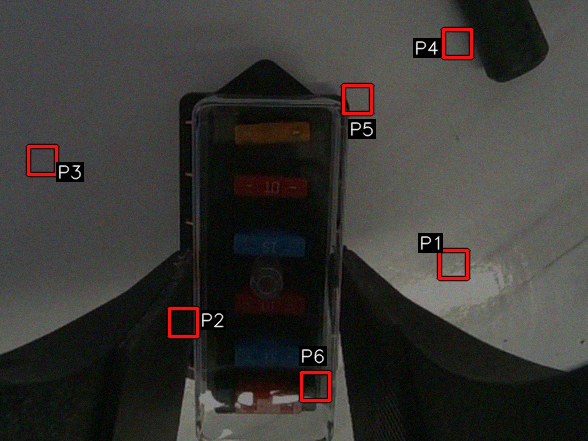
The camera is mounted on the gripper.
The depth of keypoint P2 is 0.127 metres.
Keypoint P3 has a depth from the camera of 0.162 metres.
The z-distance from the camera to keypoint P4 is 0.169 metres.
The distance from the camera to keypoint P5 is 0.169 metres.
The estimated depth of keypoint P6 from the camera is 0.158 metres.
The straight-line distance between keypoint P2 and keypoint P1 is 0.102 metres.
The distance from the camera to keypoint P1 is 0.188 metres.
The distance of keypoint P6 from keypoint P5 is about 0.089 metres.
